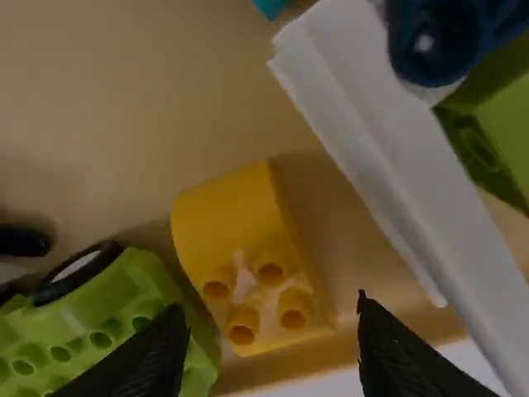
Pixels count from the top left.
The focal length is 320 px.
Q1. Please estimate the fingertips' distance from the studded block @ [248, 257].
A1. Roughly 21 mm

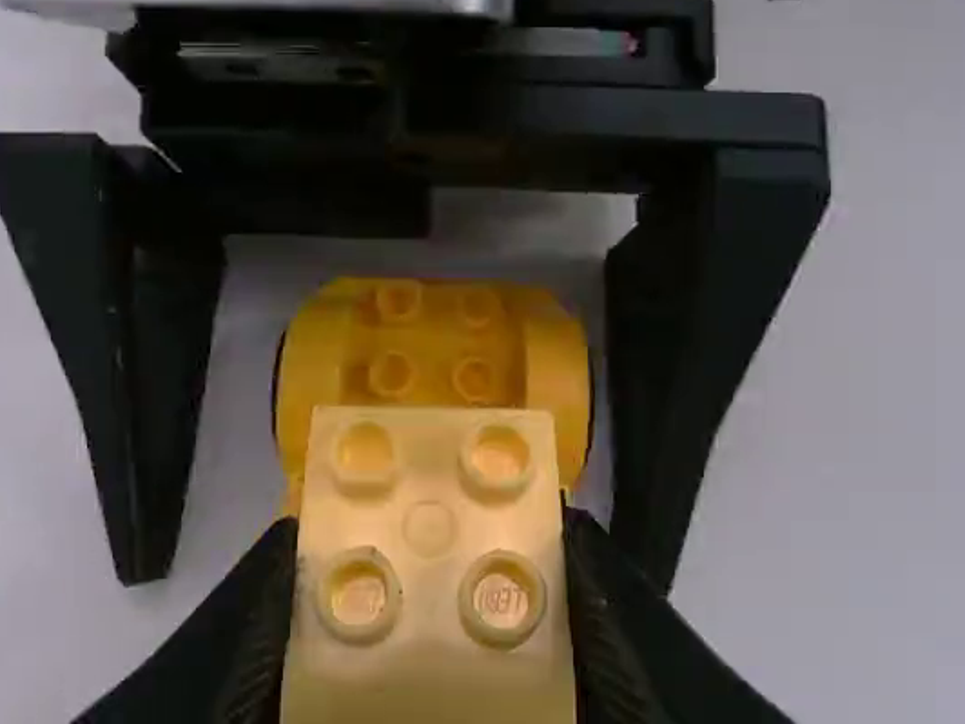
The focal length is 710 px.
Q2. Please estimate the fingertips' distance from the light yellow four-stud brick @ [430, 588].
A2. Roughly 12 mm

